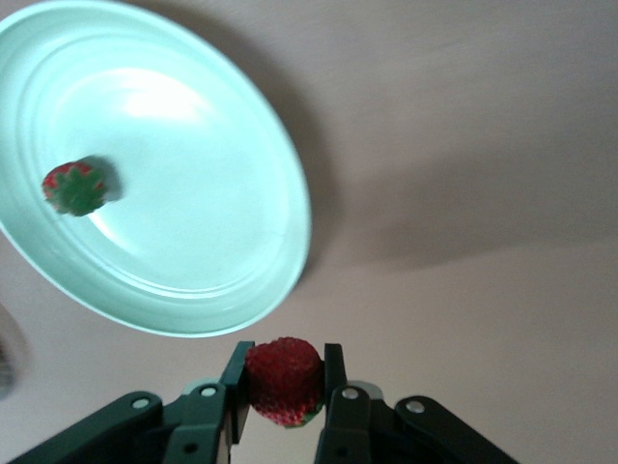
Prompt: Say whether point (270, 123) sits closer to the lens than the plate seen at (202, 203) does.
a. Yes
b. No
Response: a

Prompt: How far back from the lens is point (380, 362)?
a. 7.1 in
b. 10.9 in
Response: b

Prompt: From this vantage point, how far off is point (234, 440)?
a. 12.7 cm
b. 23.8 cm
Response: a

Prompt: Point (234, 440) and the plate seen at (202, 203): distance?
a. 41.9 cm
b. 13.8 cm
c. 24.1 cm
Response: b

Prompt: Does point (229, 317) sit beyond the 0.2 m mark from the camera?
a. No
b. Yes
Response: b

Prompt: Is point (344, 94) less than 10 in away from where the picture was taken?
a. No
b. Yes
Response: b

